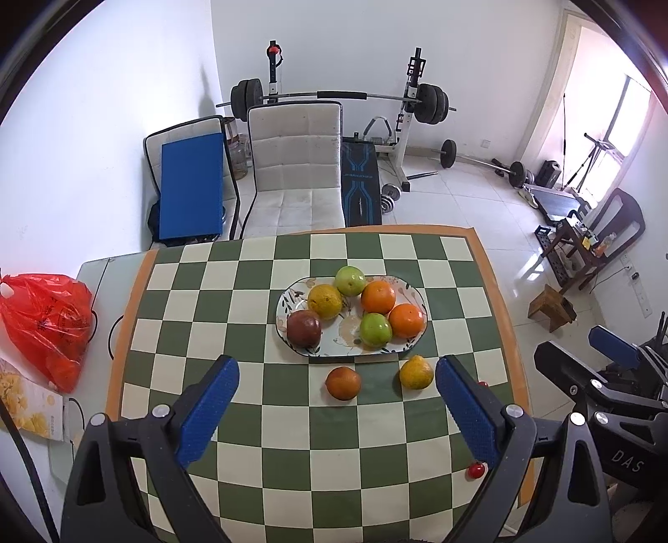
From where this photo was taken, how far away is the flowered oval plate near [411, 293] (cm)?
The camera is 49.0 cm from the flowered oval plate near [411, 293].
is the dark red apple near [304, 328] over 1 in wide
yes
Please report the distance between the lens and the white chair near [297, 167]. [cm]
Roughly 107.0 cm.
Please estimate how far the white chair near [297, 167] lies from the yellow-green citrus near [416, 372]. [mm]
Estimated: 1009 mm.
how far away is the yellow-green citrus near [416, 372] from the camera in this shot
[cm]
Somewhere near 37.7 cm.
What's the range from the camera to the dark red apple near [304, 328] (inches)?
I'd say 15.6 in.
